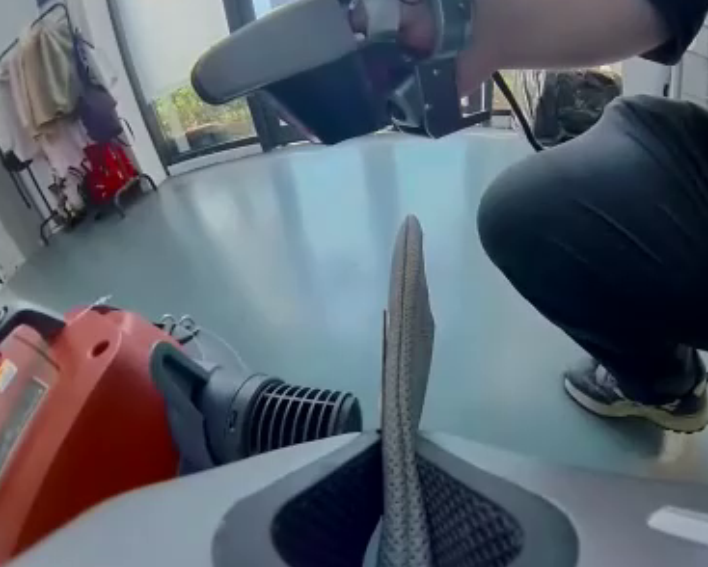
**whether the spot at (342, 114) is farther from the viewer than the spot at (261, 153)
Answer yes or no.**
no

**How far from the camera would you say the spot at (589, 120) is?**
134.2 cm from the camera.

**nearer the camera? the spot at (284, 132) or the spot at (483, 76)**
It looks like the spot at (483, 76) is nearer.

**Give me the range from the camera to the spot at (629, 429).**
Looks like 36.5 cm.

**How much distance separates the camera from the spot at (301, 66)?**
Depth: 12.9 cm.

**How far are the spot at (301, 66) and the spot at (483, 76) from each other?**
Best guess: 15.1 cm.

